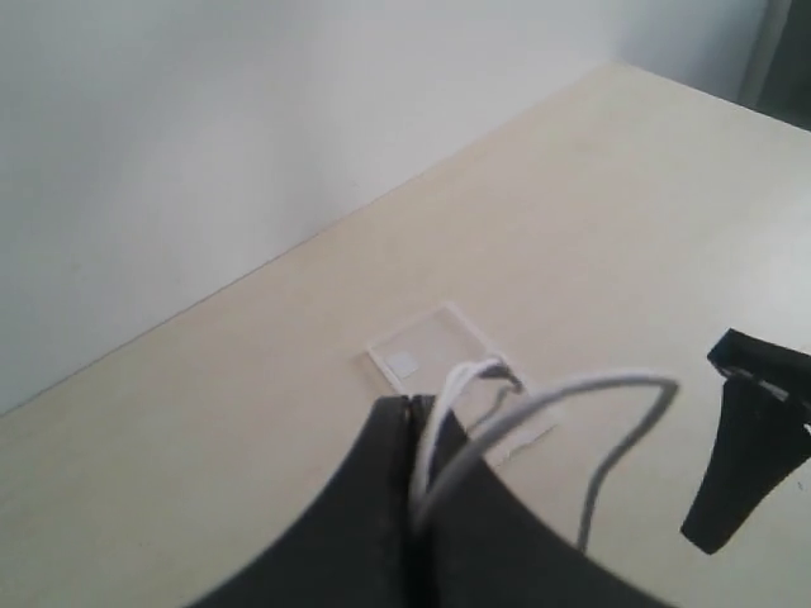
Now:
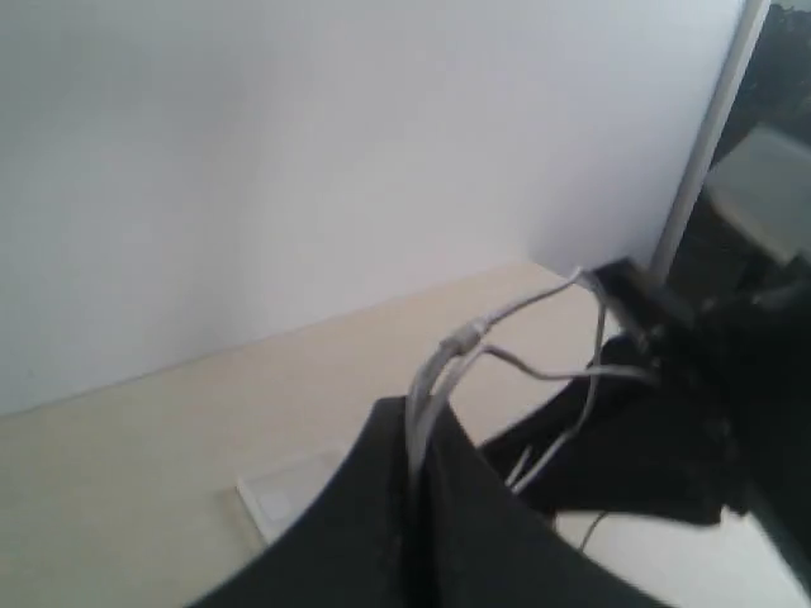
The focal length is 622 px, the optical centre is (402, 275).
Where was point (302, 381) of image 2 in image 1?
[402, 245]
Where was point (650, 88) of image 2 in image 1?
out of view
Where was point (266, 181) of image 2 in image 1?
[328, 64]
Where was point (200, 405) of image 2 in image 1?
[320, 283]
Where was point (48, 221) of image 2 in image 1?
[150, 158]
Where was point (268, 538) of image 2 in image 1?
[400, 392]
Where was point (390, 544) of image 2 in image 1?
on the gripper
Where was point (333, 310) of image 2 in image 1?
[419, 167]
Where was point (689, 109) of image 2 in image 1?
out of view
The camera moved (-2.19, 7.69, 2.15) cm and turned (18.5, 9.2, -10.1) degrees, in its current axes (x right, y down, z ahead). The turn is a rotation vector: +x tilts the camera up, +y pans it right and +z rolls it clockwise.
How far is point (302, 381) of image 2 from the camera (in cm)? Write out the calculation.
In image 1: (402, 245)
Lens distortion: small
Corrected for the turn = (402, 245) rotated by (-18.5, -9.2, 10.1) degrees = (286, 442)
Shift in y = 442 - 381 = 61 px
Pixels from centre = 442 - 275 = 167 px
Depth = (focal length * move down - pixels from centre * move ahead) / shift = (622 * 7.69 - 167 * 2.15) / 61 = (4783.18 - 359.05) / 61 = 4424.13 / 61 = 72.5 cm
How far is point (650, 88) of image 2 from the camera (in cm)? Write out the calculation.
In image 1: out of view, so can't triangulate
Estimated depth: about 112.2 cm
